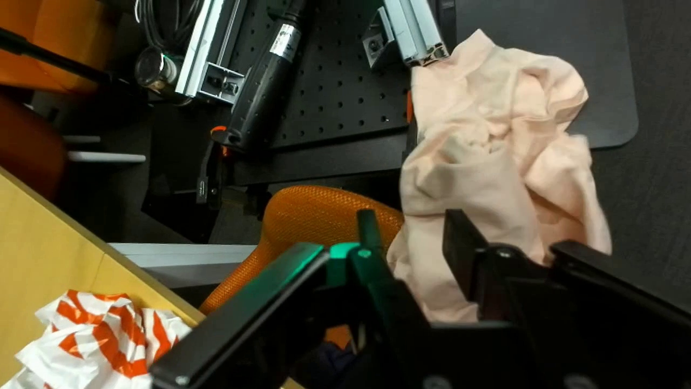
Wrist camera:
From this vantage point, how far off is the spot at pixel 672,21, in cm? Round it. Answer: Approx. 97 centimeters.
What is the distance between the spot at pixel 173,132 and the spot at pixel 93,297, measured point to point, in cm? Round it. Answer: Approx. 28 centimeters.
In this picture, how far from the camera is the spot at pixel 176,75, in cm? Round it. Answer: Approx. 55 centimeters.
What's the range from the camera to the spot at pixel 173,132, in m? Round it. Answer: Approx. 0.61 meters.
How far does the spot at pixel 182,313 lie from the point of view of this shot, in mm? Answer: Approx. 578 millimeters.
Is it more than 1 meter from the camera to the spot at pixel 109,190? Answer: Yes.
